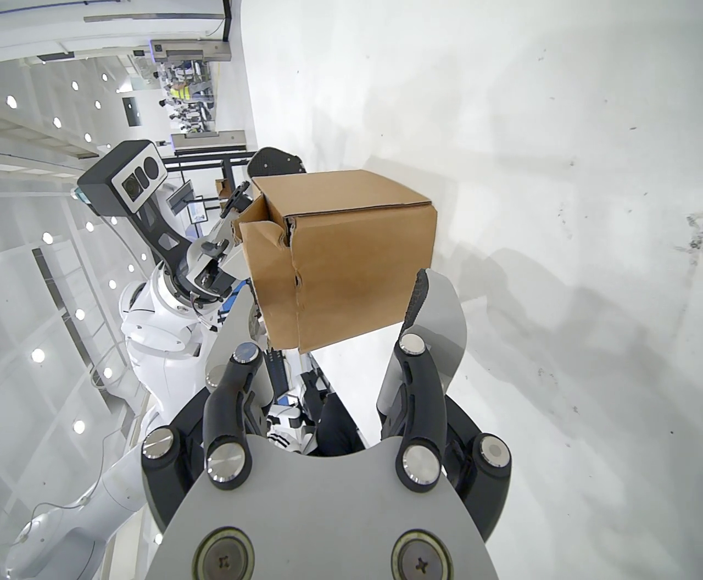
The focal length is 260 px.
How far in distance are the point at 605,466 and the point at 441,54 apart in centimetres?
18.7

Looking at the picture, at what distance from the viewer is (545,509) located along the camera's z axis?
116mm

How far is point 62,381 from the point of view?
3.38 meters

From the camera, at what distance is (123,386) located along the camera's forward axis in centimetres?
418.0

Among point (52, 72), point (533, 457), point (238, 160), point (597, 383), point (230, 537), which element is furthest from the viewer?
point (52, 72)

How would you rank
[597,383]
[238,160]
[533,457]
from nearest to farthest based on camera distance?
[597,383] → [533,457] → [238,160]

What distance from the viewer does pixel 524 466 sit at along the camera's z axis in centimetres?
12.5

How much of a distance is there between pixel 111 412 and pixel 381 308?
18.071ft

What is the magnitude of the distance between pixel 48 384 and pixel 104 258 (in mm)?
1997

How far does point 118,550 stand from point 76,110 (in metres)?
6.17

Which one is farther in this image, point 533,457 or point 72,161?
point 72,161

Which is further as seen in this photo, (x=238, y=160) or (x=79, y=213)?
(x=79, y=213)

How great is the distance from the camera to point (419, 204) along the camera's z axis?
0.14 metres

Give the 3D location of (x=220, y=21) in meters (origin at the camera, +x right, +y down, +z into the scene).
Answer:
(-1.135, -2.552, 2.482)

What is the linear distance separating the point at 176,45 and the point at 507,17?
3.86 m

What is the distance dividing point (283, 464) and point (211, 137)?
12.413ft

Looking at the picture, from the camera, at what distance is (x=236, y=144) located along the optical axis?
3.13m

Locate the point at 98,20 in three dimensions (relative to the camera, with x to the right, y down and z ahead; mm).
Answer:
(-2139, -2354, 2139)

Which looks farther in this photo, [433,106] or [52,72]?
[52,72]

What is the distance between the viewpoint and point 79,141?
373.9 cm

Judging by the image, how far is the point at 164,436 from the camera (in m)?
0.07

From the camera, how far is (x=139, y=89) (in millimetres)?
3910

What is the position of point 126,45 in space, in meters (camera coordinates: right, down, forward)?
(-2.087, -2.341, 2.460)
